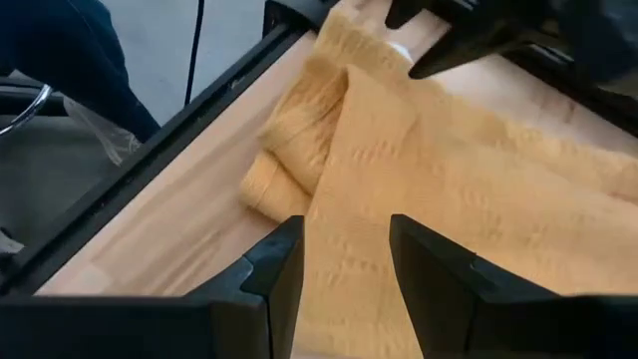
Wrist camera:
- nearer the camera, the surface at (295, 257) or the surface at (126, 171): surface at (295, 257)
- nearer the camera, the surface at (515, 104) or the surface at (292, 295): surface at (292, 295)
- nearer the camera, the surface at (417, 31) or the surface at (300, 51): surface at (300, 51)
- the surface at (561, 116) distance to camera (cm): 27.1
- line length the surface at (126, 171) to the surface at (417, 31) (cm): 25.6
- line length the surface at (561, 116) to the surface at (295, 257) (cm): 29.3
